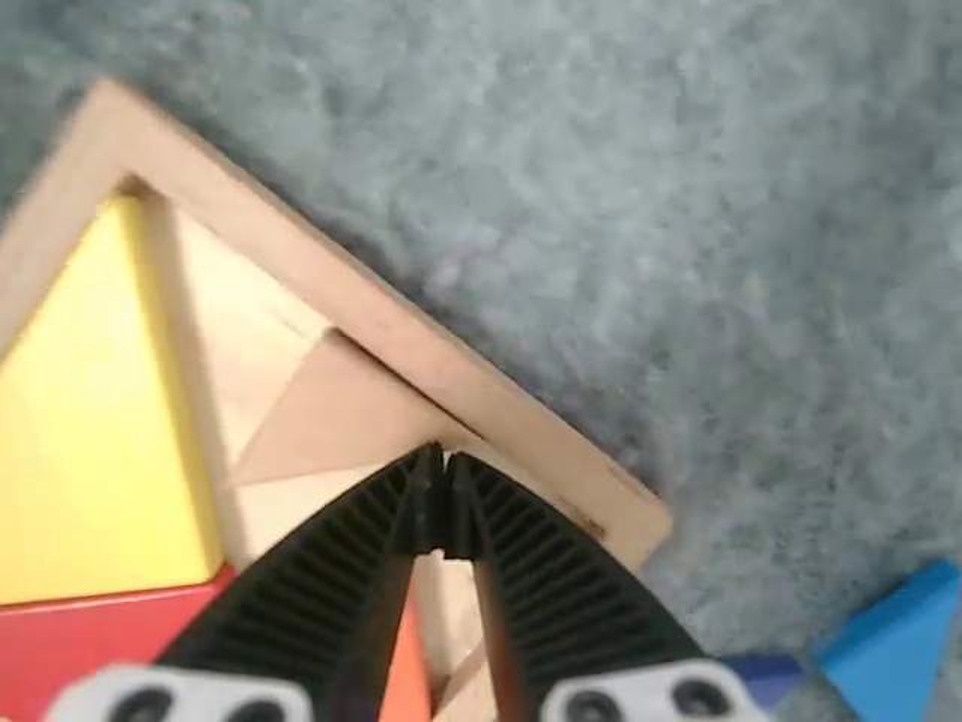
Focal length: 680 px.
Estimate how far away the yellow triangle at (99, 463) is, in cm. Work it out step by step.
Actual size ≈ 6.4 cm
Opposite edges: (78, 245), (113, 594)
Apparent size = √((113 − 78)² + (594 − 245)²) = 351 px
Depth = focal length × actual size ÷ apparent size = 680 × 6.4 ÷ 351 = 12.4 cm
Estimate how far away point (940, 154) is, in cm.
12.1
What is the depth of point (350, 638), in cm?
8.4
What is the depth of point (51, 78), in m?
0.110
